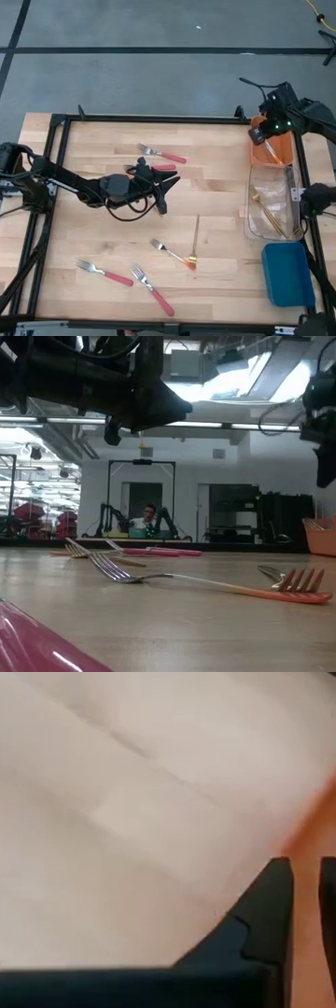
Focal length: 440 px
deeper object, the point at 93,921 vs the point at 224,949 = the point at 93,921
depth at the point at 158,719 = 0.26 metres
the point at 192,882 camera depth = 0.25 metres
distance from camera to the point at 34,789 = 0.27 metres
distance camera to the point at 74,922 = 0.26 metres
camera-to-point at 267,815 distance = 0.24 metres
